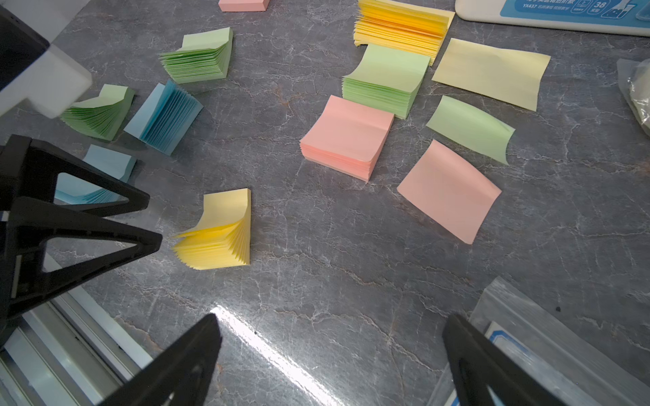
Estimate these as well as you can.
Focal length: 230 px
Question: With x growing to the right, is centre_x minus the pink page near (448, 189)'s x less than zero?
A: yes B: no
Answer: A

Question: Treating the image as a 2D array with row 0 at the bottom, is the pink page near (448, 189) in a lower-numbered row than the green page near (463, 123)?
A: yes B: no
Answer: A

Question: If objects in the photo were listed from top to bottom, which of the pink page near (448, 189) or the green page near (463, 123) would come later?
A: the pink page B: the green page
Answer: A

